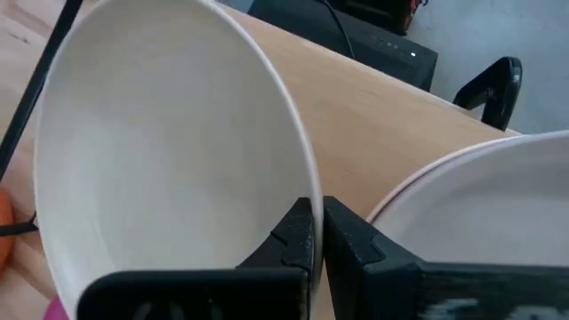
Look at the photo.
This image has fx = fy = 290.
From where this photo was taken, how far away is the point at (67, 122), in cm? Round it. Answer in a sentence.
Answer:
The range from the camera to the point at (67, 122) is 16 centimeters.
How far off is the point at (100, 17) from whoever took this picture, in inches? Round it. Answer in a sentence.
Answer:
In this image, the depth of the point at (100, 17) is roughly 5 inches.
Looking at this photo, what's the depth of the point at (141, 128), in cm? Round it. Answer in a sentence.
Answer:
The estimated depth of the point at (141, 128) from the camera is 16 centimeters.
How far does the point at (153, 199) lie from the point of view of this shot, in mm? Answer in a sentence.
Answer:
The camera is separated from the point at (153, 199) by 159 millimeters.
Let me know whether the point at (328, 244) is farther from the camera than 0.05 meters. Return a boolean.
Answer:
True
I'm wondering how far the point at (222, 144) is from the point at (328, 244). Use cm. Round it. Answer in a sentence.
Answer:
The distance from the point at (328, 244) to the point at (222, 144) is 8 centimeters.
